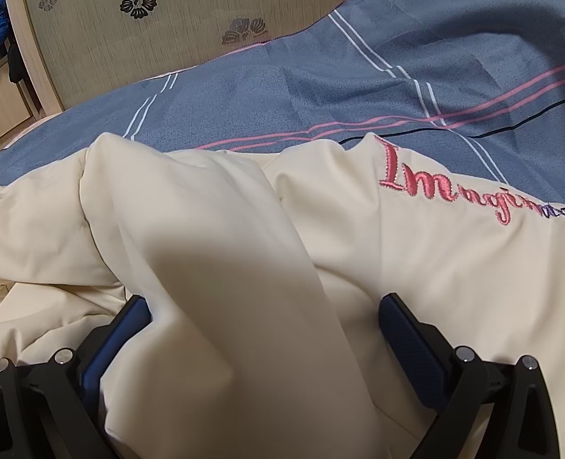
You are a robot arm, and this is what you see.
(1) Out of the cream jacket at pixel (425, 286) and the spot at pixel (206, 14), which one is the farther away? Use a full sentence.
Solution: Depth comparison of the cream jacket at pixel (425, 286) and the spot at pixel (206, 14): the farther is the spot at pixel (206, 14).
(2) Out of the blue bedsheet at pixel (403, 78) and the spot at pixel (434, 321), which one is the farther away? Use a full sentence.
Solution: Depth comparison of the blue bedsheet at pixel (403, 78) and the spot at pixel (434, 321): the farther is the blue bedsheet at pixel (403, 78).
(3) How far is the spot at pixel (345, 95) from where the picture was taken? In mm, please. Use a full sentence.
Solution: The z-distance from the camera to the spot at pixel (345, 95) is 265 mm.
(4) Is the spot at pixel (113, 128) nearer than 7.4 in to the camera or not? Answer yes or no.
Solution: No.
